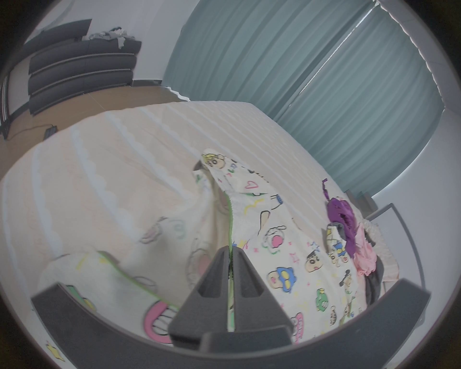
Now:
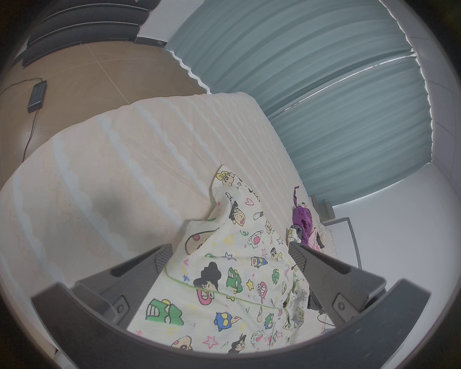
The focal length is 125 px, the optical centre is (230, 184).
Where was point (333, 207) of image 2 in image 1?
[373, 197]
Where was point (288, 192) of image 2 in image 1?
[314, 186]
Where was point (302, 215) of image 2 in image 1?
[340, 209]
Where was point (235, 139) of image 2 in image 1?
[224, 130]
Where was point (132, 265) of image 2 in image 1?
on the gripper
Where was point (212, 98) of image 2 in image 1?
[194, 102]
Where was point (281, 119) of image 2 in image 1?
[288, 117]
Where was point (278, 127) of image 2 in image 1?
[288, 127]
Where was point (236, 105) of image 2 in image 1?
[228, 106]
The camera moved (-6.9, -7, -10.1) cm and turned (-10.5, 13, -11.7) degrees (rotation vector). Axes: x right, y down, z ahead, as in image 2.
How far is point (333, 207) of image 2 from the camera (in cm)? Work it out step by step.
In image 1: (373, 197)
Lens distortion: too large to triangulate
Estimated depth ≈ 166.7 cm
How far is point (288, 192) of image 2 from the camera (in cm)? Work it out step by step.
In image 1: (314, 186)
Lens distortion: too large to triangulate
Estimated depth ≈ 64.0 cm
